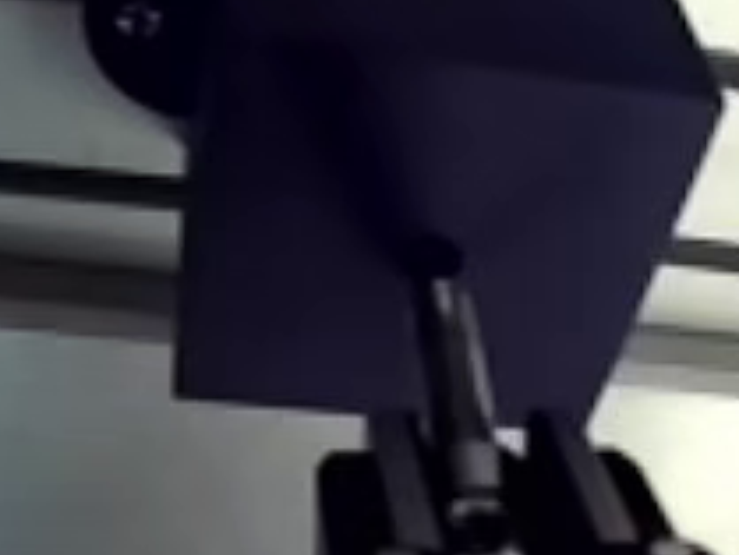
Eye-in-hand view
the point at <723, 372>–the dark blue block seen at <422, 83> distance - 6.4 inches
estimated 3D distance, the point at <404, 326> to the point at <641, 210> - 1.7 inches
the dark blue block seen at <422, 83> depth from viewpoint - 7.5 inches
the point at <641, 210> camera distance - 8.2 inches
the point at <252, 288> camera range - 8.4 inches
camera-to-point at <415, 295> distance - 8.1 inches
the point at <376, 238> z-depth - 8.2 inches
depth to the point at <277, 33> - 7.3 inches
